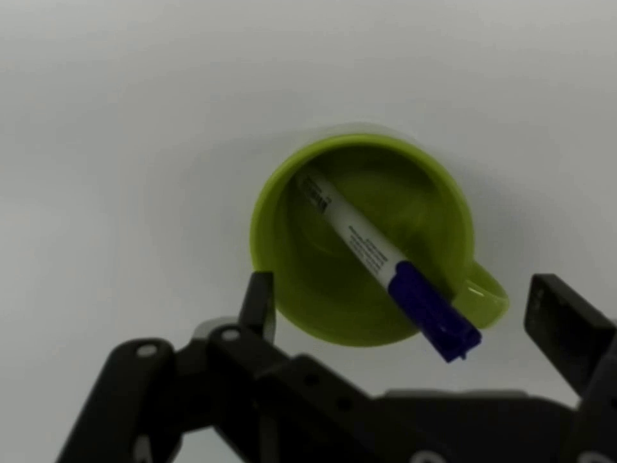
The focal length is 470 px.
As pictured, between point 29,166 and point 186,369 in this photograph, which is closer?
point 186,369

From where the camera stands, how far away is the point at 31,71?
26.9cm

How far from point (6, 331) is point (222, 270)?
0.16 meters

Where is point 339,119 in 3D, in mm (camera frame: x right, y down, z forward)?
(17, -62, 259)

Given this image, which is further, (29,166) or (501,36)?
(29,166)

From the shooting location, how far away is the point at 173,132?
271 millimetres

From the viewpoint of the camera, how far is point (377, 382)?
305 millimetres

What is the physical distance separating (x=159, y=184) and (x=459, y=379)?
222 millimetres

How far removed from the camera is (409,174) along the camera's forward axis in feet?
0.85

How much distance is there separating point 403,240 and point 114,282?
0.602 feet

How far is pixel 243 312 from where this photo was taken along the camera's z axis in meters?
0.13

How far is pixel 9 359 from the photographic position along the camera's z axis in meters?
0.33

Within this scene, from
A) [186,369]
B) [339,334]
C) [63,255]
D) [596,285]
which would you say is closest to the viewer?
[186,369]

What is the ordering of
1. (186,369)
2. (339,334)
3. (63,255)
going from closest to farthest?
(186,369), (339,334), (63,255)

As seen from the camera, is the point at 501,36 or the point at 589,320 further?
the point at 501,36

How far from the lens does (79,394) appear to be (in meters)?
0.33

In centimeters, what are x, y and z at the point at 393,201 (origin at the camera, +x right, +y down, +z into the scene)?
(4.8, -1.7, 26.5)

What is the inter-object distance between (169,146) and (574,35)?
22.3 centimetres

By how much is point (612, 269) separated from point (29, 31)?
0.35 m

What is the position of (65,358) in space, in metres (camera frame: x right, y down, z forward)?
(-0.165, 0.086, 0.323)

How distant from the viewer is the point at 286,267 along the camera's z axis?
228mm

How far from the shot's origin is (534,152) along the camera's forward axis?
25.4 cm

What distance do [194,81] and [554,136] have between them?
197 mm
